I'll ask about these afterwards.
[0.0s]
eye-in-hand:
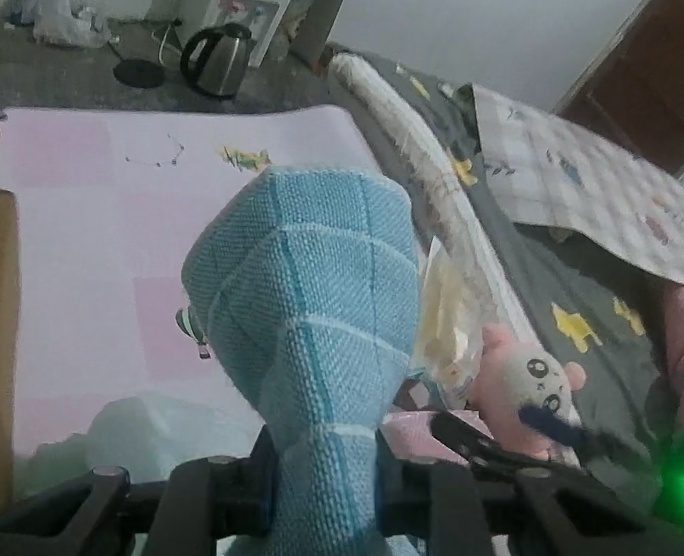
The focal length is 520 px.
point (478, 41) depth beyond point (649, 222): 51.9 inches
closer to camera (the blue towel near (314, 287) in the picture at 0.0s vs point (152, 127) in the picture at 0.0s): the blue towel near (314, 287) in the picture at 0.0s
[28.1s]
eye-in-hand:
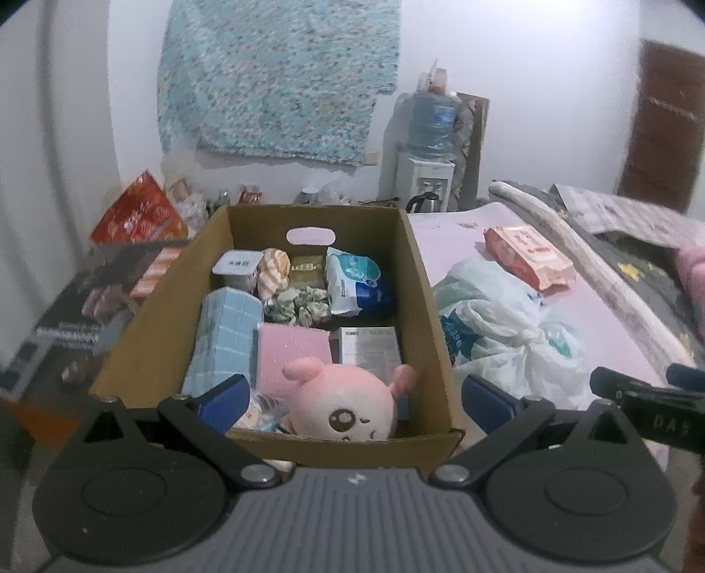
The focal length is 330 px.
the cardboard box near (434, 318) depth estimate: 11.5 inches
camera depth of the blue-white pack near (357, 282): 17.4 inches
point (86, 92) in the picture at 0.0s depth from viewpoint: 47.3 inches
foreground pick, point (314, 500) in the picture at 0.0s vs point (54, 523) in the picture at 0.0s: point (54, 523) in the picture at 0.0s
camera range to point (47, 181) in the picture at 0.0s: 16.0 inches
